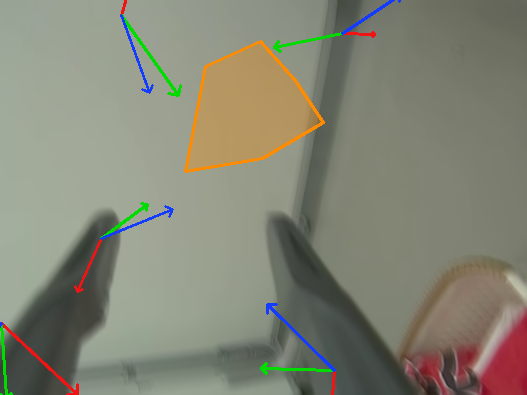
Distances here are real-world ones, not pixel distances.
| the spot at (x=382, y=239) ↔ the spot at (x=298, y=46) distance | 378 mm |
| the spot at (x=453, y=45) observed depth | 549 mm |
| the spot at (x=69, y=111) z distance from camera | 607 mm |
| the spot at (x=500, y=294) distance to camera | 425 mm |
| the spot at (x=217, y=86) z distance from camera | 684 mm |
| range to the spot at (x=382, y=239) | 732 mm |
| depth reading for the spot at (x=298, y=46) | 694 mm |
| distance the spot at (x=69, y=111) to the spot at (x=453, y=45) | 590 mm |
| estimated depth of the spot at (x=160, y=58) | 625 mm |
